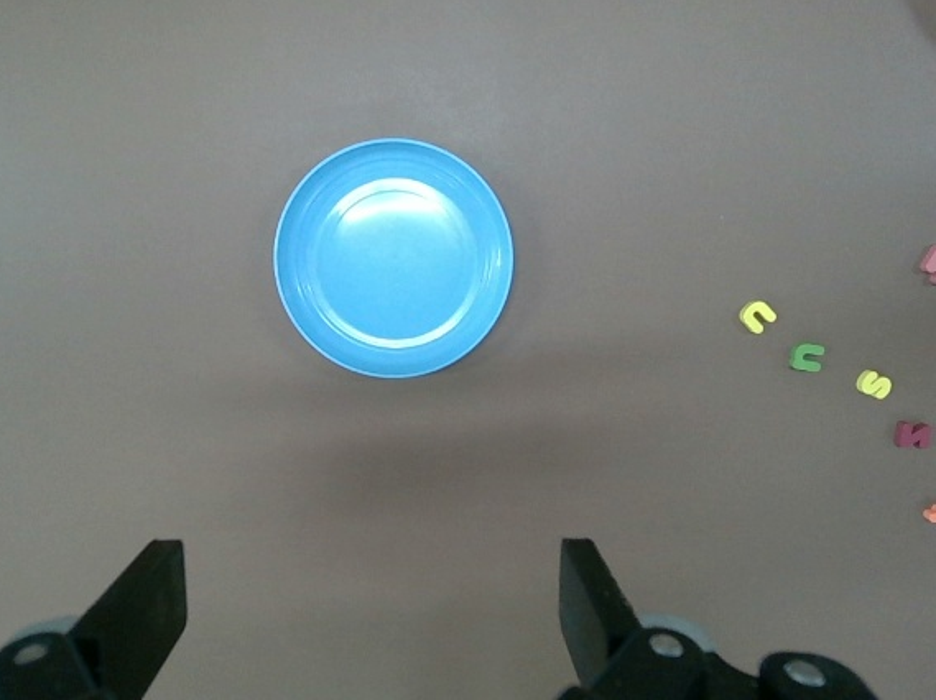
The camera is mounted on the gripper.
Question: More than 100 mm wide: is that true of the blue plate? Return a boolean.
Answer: true

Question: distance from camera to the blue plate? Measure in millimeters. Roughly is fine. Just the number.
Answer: 541

